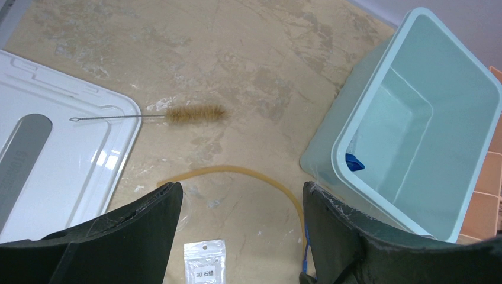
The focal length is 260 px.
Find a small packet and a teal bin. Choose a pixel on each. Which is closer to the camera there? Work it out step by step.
Small packet: pixel (204, 252), depth ≈ 36.7 cm
Teal bin: pixel (414, 113), depth ≈ 51.1 cm
Depths: 36.7 < 51.1
Closer to the camera: small packet
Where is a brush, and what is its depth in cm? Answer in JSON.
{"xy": [201, 112], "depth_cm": 38.0}
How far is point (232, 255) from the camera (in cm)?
38.2
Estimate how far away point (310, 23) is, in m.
0.47
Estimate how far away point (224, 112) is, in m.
0.40
